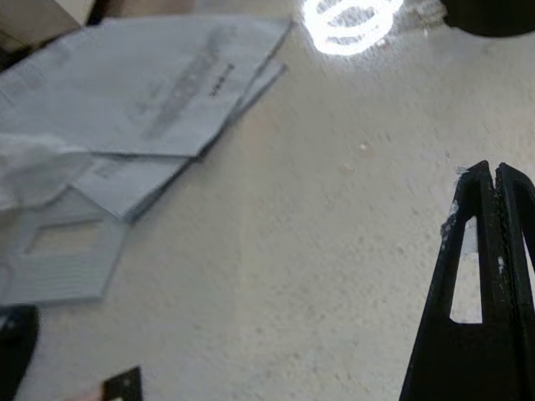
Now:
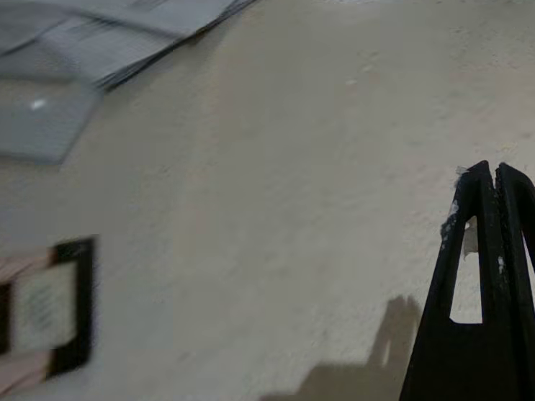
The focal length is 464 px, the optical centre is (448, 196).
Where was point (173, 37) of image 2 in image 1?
[183, 157]
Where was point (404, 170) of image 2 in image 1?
[411, 243]
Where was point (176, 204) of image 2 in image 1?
[206, 319]
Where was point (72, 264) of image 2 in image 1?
[119, 400]
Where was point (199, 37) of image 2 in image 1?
[206, 151]
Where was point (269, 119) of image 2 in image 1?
[279, 217]
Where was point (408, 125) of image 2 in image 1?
[408, 196]
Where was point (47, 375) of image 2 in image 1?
out of view
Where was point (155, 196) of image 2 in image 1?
[187, 314]
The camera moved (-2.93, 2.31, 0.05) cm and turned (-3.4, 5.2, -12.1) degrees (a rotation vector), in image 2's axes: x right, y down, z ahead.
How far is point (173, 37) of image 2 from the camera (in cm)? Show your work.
Match in image 1: (183, 157)
Lens distortion: small
Corrected for the turn = (183, 157) rotated by (3.4, -5.2, 12.1) degrees = (139, 63)
Shift in x = 139 - 173 = -34 px
Pixels from centre = 139 - 448 = -309 px
Depth = (focal length × move right - pixels from centre × move ahead) / shift = (464 × (-2.93) - (-309) × 0.05) / (-34) = (-1359.52 - (-15.45)) / (-34) = -1344.07 / (-34) = 39.5 cm
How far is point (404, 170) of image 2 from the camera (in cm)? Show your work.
Match in image 1: (411, 243)
Lens distortion: small
Corrected for the turn = (411, 243) rotated by (3.4, -5.2, 12.1) degrees = (362, 203)
Shift in x = 362 - 404 = -42 px
Pixels from centre = 362 - 448 = -86 px
Depth = (focal length × move right - pixels from centre × move ahead) / shift = (464 × (-2.93) - (-86) × 0.05) / (-42) = (-1359.52 - (-4.3)) / (-42) = -1355.22 / (-42) = 32.3 cm
